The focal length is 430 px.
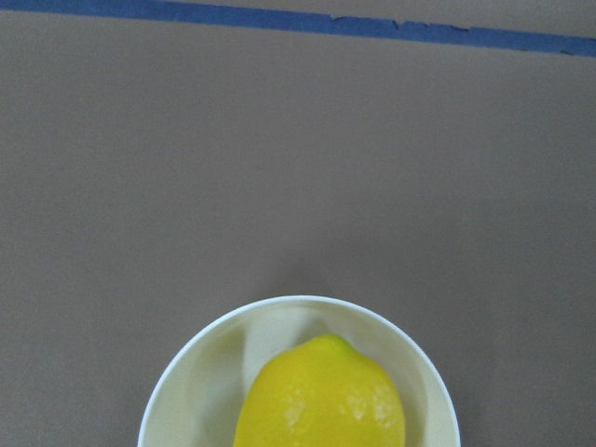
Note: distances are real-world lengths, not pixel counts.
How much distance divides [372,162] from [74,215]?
0.14m

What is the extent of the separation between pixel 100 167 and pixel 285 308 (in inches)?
4.34

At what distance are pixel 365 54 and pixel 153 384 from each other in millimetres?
190

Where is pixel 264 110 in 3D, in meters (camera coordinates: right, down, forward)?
(-0.016, -0.056, 0.211)

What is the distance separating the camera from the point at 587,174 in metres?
0.22

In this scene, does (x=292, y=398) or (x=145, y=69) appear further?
(x=145, y=69)

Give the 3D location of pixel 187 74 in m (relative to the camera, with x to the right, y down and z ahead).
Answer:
(-0.053, -0.073, 0.209)

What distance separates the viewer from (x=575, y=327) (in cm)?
21.5

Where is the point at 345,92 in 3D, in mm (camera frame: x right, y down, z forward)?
(23, -66, 214)

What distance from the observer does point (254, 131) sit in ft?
0.69

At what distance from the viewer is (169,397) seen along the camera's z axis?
6.79 inches

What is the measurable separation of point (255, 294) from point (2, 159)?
0.443ft

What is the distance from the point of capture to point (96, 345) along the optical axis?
0.20m

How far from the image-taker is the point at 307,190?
0.21 metres

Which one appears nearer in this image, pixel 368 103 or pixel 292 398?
pixel 292 398

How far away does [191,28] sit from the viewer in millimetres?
210

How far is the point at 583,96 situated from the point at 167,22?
8.43 inches

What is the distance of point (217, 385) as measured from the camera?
0.19 meters

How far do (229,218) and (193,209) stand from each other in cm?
1.8

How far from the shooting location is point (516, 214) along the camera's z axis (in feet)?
0.71
